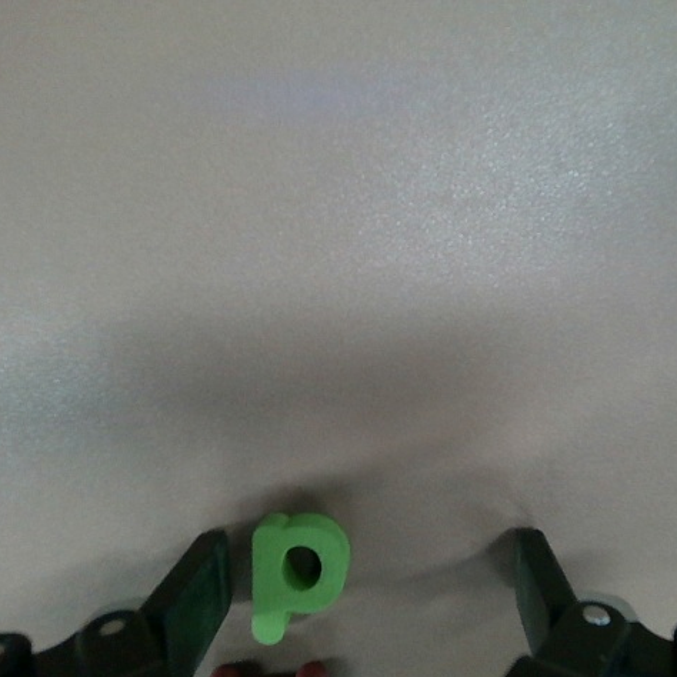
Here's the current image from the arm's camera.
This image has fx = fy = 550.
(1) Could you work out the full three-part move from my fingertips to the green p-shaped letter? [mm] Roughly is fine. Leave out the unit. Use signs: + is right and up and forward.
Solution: (-21, 0, -24)
